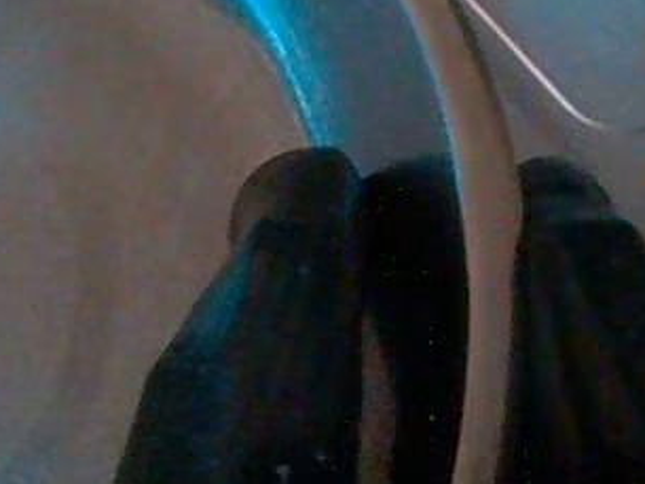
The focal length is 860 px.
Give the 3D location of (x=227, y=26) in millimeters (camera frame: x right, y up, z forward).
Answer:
(-14, 31, 122)

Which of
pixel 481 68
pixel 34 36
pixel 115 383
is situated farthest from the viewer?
pixel 34 36

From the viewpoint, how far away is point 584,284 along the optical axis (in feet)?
0.225

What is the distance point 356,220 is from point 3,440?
0.196ft

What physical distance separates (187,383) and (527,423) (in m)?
0.028

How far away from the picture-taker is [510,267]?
7.7cm

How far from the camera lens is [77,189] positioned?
122mm

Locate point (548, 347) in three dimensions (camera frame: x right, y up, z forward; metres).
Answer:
(0.018, -0.008, 0.069)

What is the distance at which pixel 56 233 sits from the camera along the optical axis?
0.391 ft

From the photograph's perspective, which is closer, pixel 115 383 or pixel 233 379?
pixel 233 379

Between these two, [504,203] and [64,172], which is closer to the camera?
[504,203]

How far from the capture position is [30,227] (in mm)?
121

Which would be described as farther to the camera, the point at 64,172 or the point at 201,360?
the point at 64,172

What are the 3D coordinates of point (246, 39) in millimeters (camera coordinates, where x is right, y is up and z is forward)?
(-11, 29, 120)

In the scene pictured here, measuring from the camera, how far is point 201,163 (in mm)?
118

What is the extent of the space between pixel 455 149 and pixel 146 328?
0.050 metres

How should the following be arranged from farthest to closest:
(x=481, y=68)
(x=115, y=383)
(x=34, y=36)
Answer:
(x=34, y=36)
(x=115, y=383)
(x=481, y=68)

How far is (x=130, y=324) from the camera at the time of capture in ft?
0.367

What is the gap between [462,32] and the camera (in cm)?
8.8

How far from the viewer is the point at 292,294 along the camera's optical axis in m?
0.069

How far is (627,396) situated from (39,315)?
0.257ft

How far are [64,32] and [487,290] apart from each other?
0.284 feet
